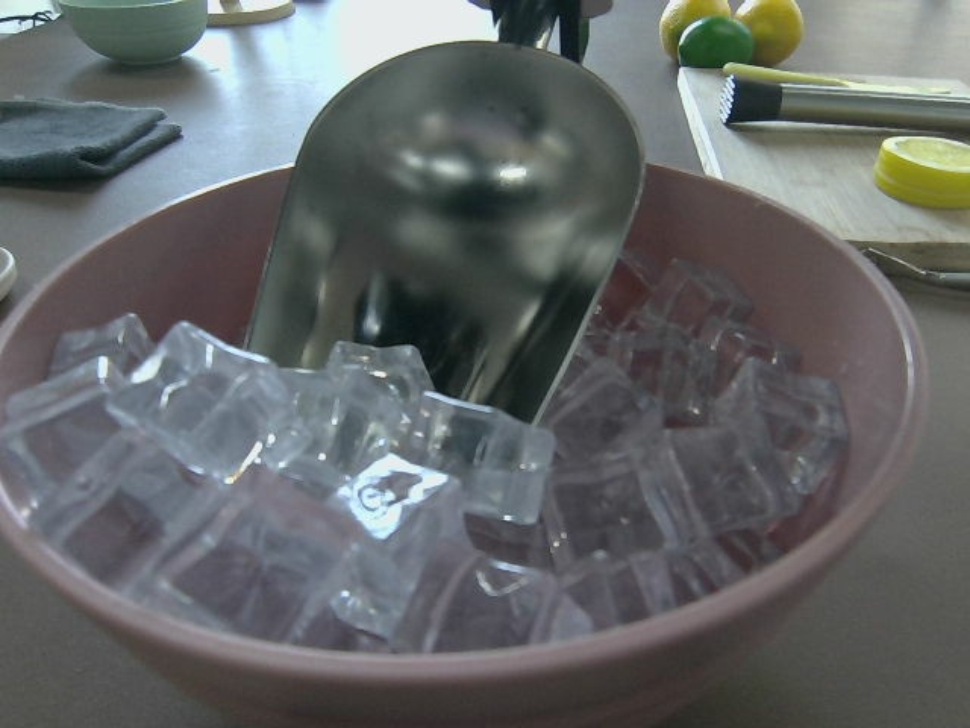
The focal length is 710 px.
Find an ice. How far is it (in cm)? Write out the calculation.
Position in the image: (123, 340)
Endpoints: (50, 367), (148, 336)
Apparent span = √((148 - 50)² + (367 - 336)²) = 103 px
Physical span ≈ 2.5 cm
Distance = focal length × physical span / apparent span = 710 × 2.5 / 103 = 17.2 cm
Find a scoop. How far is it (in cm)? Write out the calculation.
Position in the image: (463, 193)
Endpoints: (293, 174), (613, 263)
Apparent span = √((613 - 293)² + (263 - 174)²) = 332 px
Physical span ≈ 9.8 cm
Distance = focal length × physical span / apparent span = 710 × 9.8 / 332 = 21.0 cm
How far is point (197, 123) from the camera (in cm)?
54.1
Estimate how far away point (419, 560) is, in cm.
13.9
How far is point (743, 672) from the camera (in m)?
0.192
